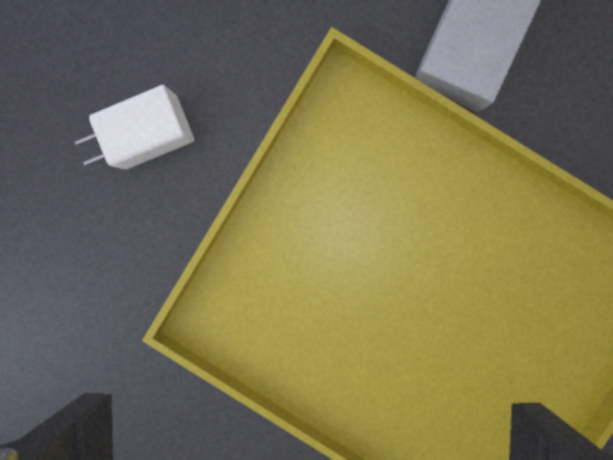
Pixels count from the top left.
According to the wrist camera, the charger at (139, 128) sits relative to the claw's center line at 10 cm up.
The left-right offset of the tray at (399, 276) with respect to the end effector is 5 cm to the right.
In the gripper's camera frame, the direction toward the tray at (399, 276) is up.
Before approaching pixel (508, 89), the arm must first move 12 cm to the right and 13 cm up.
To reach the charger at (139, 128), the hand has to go left.
